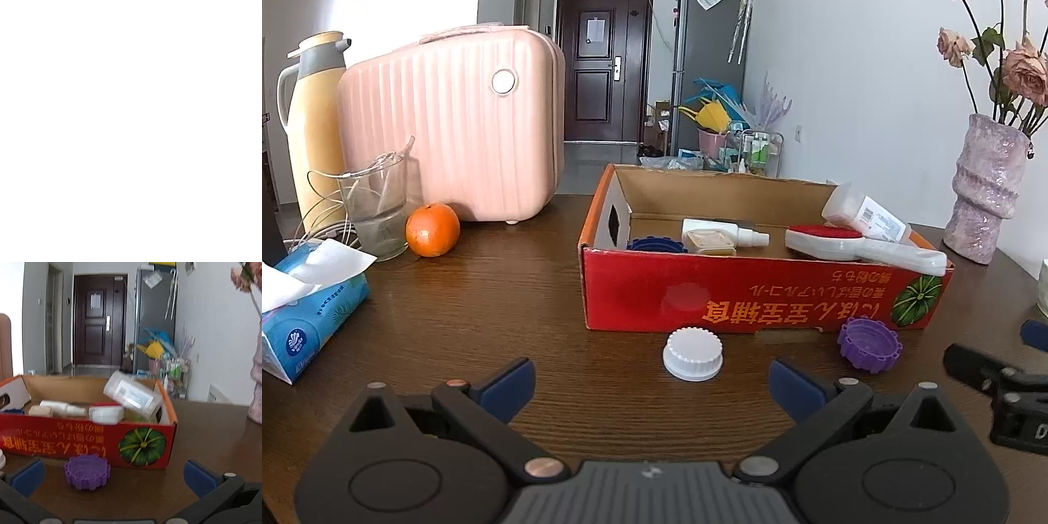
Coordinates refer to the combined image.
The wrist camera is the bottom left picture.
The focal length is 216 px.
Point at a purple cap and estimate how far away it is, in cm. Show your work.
Location: (87, 472)
Opposite edges: (64, 472), (110, 472)
Size in the image = 110 - 64 = 46 px
Actual size ~ 5.3 cm
Depth = focal length * actual size / size in the image = 216 * 5.3 / 46 = 24.9 cm
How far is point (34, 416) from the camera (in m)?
0.259
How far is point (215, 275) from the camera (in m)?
1.175
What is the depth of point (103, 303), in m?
4.219
